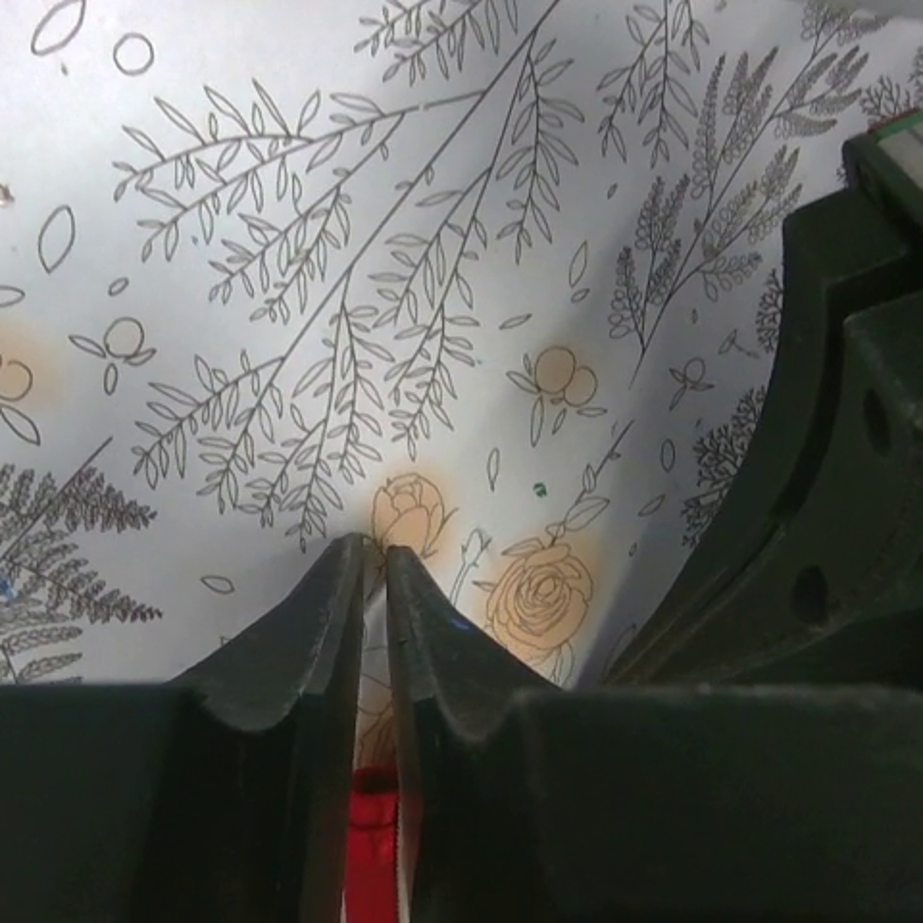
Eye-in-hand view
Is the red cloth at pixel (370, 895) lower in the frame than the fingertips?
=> yes
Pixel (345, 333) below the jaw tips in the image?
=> no
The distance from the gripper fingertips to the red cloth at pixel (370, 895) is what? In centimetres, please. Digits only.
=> 7.4
